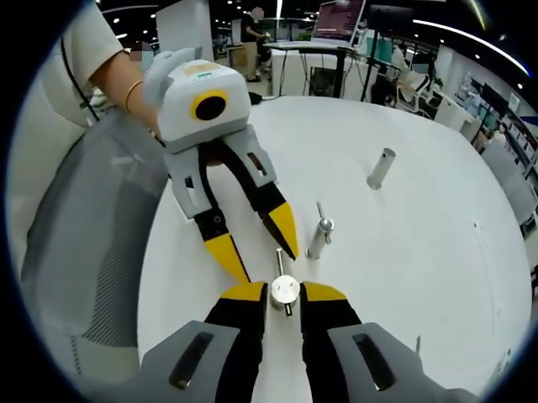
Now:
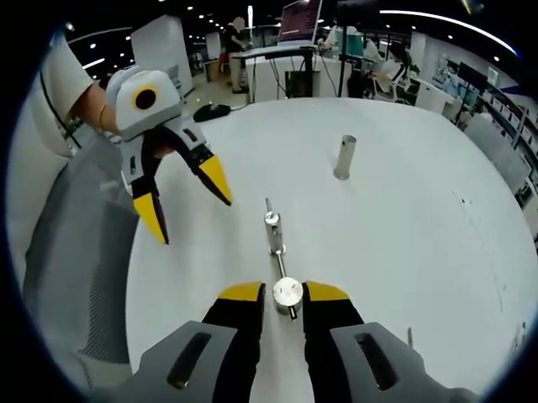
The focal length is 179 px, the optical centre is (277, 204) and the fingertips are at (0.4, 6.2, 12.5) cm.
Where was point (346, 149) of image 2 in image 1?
[384, 161]
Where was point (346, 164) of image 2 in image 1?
[381, 175]
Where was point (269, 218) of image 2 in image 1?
[324, 225]
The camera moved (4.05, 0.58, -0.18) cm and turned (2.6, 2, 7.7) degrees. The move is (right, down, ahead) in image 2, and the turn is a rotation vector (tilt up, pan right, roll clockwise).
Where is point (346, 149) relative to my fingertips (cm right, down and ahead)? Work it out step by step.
Same point in image 1: (384, 161)
Lens distortion: too large to triangulate
Estimated depth ~ 21.3 cm
Right of the camera ~ 8.9 cm
Down from the camera ~ -7.3 cm
Offset = (right, down, depth) - fingertips = (8.9, -7.3, 21.3) - (0.4, 6.2, 12.5) = (8.5, -13.5, 8.8) cm
Between the fingers? no
